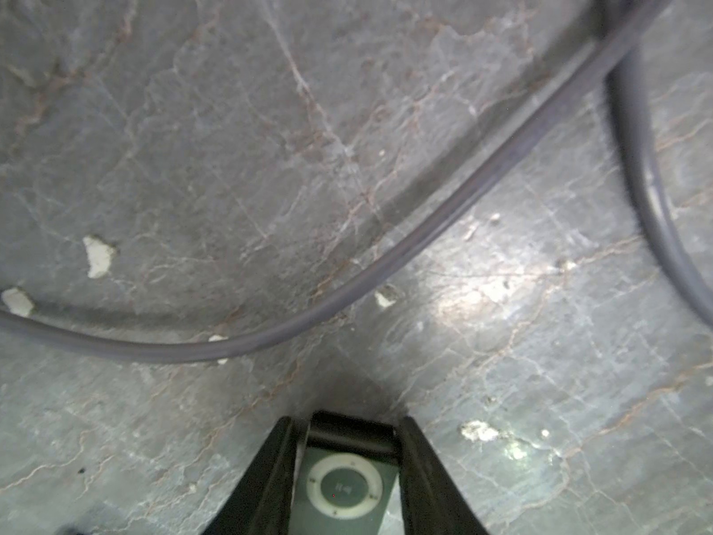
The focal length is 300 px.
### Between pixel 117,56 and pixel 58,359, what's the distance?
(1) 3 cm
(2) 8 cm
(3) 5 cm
2

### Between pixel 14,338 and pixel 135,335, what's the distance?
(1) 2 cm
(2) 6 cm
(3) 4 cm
3

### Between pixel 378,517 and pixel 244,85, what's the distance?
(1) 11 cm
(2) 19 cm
1

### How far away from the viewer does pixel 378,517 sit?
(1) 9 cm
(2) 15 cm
1

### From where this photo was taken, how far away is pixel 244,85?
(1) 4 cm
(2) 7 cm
2

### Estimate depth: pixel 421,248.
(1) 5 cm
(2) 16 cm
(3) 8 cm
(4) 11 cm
3

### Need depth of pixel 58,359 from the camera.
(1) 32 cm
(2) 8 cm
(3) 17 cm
2

